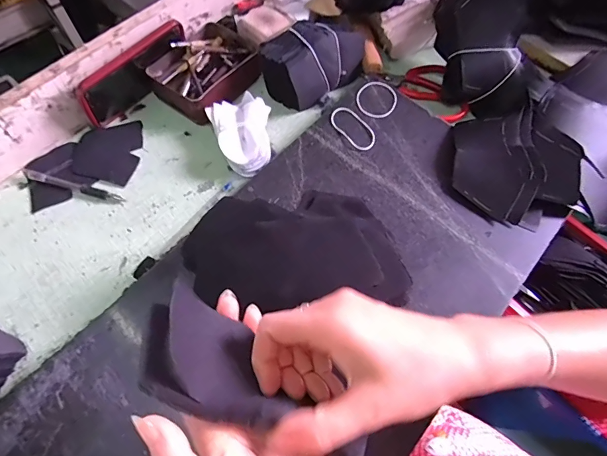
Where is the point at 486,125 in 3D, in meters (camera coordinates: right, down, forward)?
(0.225, -0.126, 0.482)

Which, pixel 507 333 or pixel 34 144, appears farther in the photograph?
pixel 34 144

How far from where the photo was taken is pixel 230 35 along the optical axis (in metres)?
0.551

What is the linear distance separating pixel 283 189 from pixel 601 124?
0.408 metres

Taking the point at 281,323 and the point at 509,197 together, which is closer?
the point at 281,323

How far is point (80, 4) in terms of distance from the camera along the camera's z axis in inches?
76.84

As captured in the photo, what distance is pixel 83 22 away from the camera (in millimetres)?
2009

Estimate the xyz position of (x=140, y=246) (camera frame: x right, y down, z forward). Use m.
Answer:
(-0.186, 0.021, 0.439)

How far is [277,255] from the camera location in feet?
1.102

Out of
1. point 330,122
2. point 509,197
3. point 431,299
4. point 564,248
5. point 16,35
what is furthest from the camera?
point 16,35

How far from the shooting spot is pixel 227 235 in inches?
13.61

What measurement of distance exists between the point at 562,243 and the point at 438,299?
45.5 centimetres

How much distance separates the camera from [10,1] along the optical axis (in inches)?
64.22

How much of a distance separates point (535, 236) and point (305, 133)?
288 mm

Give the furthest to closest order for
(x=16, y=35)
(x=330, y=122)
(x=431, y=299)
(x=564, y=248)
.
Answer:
(x=16, y=35) → (x=564, y=248) → (x=330, y=122) → (x=431, y=299)

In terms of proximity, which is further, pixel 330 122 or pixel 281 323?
pixel 330 122

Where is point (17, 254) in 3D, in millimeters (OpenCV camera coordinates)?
(-321, 30, 432)

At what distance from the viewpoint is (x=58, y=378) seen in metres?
0.352

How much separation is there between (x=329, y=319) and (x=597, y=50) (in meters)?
0.613

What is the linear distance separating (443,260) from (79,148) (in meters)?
0.464

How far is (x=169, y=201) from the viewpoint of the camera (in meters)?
0.466

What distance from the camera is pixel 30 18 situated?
1586 mm

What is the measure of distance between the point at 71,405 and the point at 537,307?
25.89 inches
